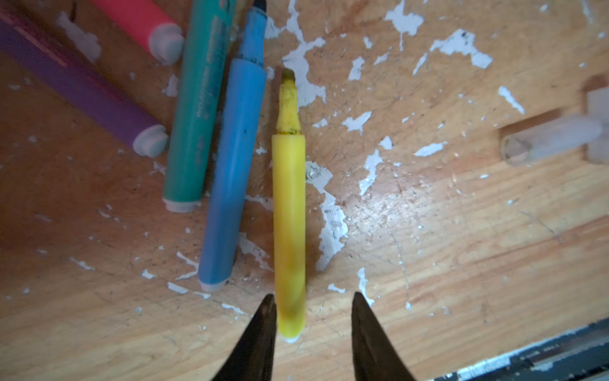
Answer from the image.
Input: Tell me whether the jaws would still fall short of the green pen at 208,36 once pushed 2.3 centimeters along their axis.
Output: yes
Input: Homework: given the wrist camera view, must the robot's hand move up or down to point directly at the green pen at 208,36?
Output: up
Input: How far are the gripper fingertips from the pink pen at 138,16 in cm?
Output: 12.8 centimeters
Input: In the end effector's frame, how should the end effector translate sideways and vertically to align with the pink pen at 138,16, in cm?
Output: 6.4 centimeters to the left, 10.4 centimeters up
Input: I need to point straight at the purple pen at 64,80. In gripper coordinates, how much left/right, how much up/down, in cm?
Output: 9.3 centimeters to the left, 8.4 centimeters up
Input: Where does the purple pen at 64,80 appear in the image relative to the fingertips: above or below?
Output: above
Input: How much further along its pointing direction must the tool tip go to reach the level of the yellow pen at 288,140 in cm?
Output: 2.9 centimeters
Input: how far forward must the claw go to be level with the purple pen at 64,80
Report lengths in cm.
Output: 3.0 centimeters
